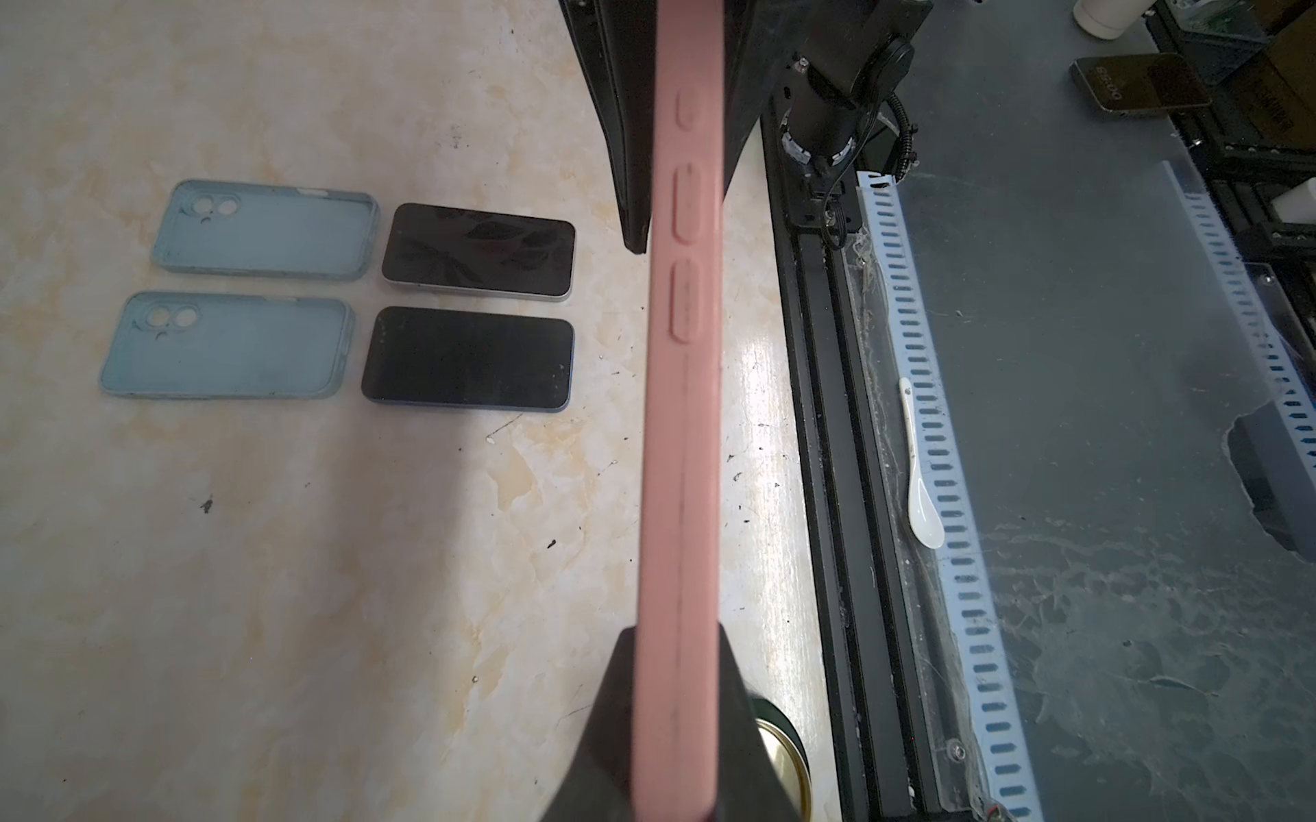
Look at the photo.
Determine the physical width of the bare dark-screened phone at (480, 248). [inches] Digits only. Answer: 2.7
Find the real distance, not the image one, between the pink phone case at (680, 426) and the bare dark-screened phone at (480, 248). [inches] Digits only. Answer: 14.6
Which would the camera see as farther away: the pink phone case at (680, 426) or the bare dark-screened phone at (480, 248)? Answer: bare dark-screened phone
